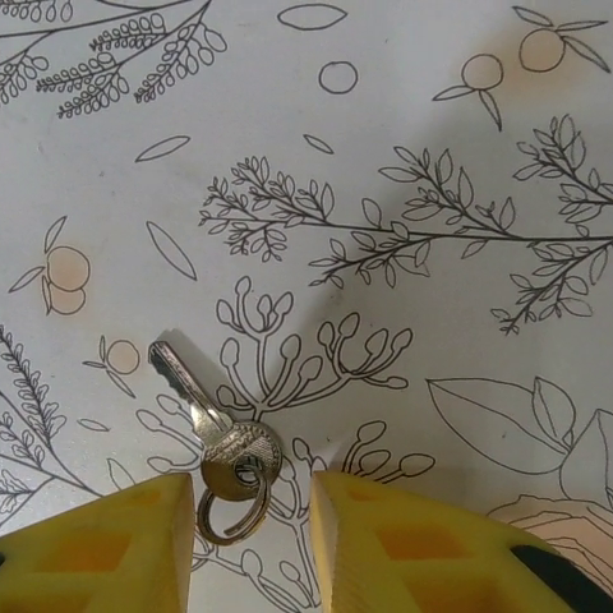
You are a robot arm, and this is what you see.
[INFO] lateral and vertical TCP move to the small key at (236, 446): Left: 0.1 inches, up: 0.3 inches.
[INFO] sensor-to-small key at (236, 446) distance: 3.7 inches.
